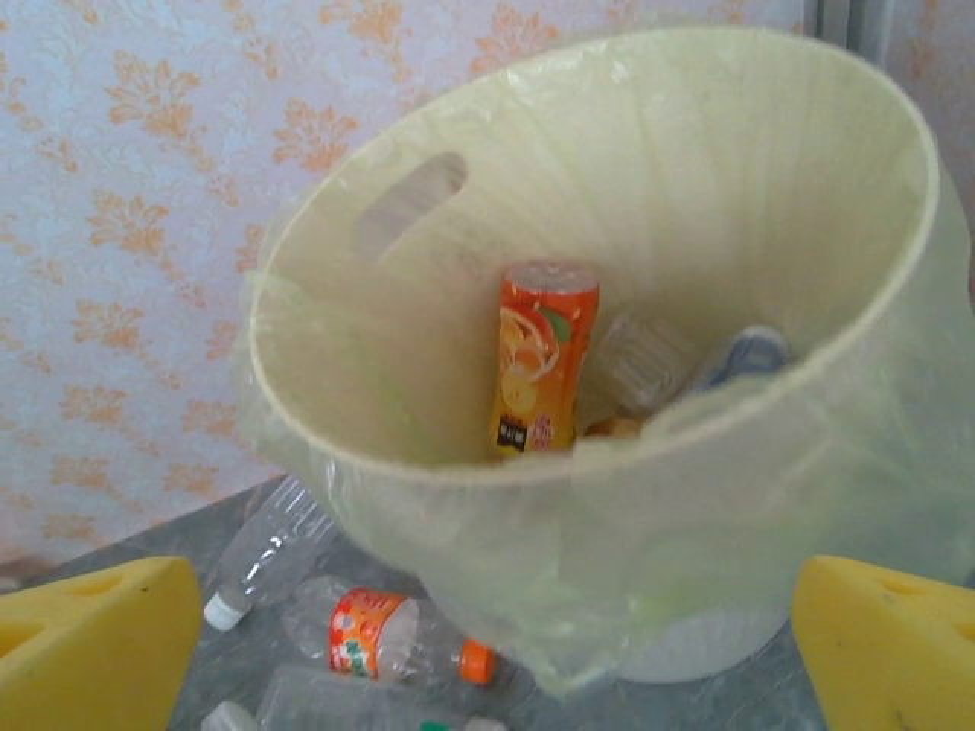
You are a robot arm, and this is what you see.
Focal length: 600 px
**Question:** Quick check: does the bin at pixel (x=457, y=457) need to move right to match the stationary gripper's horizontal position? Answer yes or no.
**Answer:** Yes.

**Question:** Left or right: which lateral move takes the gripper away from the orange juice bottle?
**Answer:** Left.

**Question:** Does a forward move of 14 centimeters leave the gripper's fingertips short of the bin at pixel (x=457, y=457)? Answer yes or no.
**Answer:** Yes.

